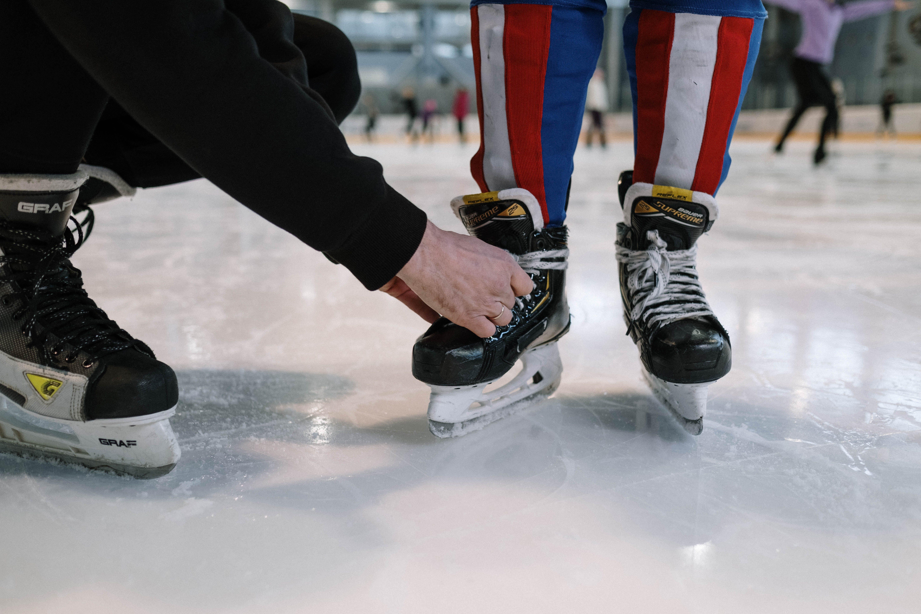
How far should the jaws open to grab the black hockey skate toe cap at x=130, y=387?
0.079 meters
Along the viewing direction, how far away is the bauer supreme skate at x=670, y=294?
0.986 meters
What's the bauer supreme skate at x=670, y=294's width?
0.082 meters
